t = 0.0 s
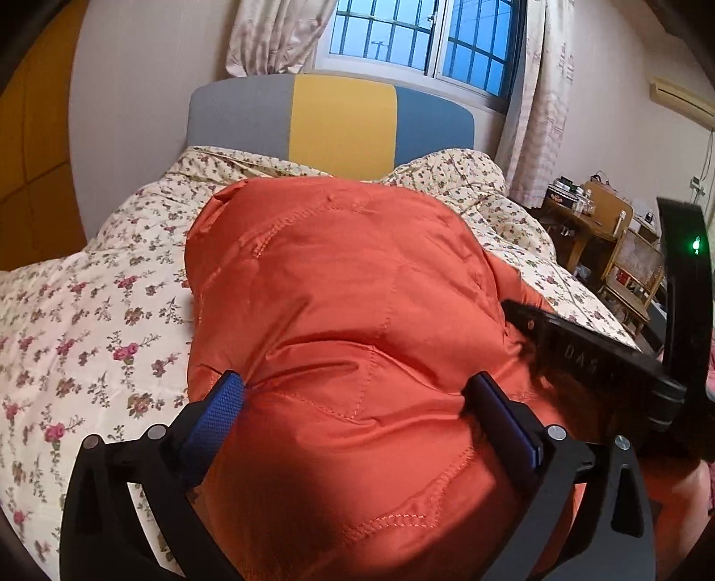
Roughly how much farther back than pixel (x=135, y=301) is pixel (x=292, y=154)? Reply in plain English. 56 cm farther.
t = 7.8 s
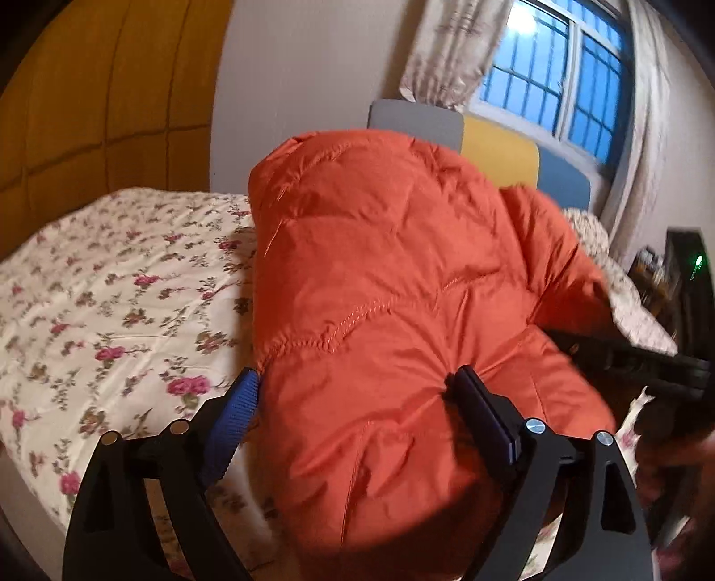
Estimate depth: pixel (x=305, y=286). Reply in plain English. Looks like 11 cm.
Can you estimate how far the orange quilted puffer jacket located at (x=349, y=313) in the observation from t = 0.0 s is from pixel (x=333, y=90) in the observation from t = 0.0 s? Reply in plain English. That's roughly 98 cm.
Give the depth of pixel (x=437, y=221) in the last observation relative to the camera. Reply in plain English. The depth is 15 cm.
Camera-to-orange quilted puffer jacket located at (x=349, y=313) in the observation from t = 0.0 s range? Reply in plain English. 10 cm from the camera.
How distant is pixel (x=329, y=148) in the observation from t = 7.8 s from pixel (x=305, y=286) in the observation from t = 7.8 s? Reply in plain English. 11 cm or so.
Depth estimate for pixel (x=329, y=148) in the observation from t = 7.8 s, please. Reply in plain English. The camera is 16 cm from pixel (x=329, y=148) in the observation from t = 7.8 s.
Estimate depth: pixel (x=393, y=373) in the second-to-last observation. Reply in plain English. Approximately 9 cm.
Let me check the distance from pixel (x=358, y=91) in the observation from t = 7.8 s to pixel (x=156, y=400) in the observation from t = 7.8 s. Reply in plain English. Close to 143 cm.
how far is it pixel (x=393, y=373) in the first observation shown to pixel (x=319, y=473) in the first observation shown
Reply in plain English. Looks like 4 cm.
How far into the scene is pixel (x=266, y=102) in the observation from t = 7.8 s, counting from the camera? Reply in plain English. Roughly 113 cm from the viewpoint.
